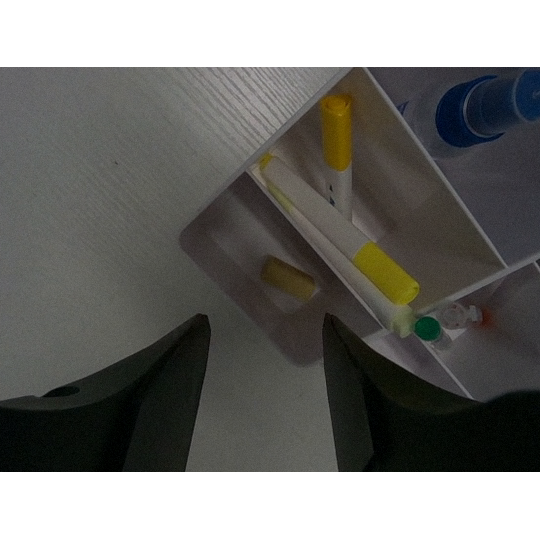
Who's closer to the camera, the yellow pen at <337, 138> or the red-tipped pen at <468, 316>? yellow pen
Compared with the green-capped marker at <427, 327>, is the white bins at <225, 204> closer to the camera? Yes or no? no
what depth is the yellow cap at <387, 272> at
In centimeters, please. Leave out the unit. 16.0
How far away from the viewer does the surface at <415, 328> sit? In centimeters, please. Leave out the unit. 14.9
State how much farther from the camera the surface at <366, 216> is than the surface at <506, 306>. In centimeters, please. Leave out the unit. 4.4
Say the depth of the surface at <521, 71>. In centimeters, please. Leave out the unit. 10.8
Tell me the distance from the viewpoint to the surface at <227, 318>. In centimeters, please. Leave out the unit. 26.0
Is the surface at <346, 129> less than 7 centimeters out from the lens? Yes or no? no
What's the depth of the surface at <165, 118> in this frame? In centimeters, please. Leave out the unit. 22.8
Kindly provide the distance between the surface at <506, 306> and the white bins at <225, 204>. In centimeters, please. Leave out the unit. 17.1
